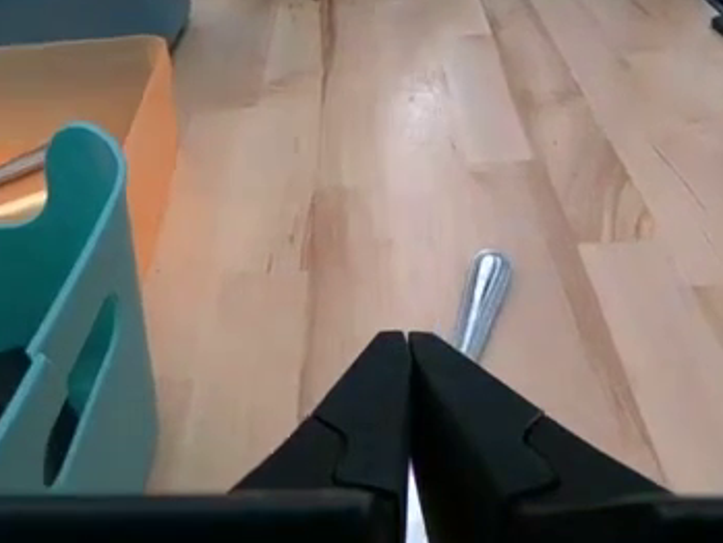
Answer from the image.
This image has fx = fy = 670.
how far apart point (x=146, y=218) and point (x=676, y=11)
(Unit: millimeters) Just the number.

486

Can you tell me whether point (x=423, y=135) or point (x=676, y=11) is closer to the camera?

point (x=423, y=135)

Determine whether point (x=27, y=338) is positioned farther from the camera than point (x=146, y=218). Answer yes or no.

No.

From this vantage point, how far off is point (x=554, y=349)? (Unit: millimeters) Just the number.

303

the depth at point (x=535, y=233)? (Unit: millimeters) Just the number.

363

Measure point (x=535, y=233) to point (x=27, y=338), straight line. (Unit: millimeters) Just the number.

255

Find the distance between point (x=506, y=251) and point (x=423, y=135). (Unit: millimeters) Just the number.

124

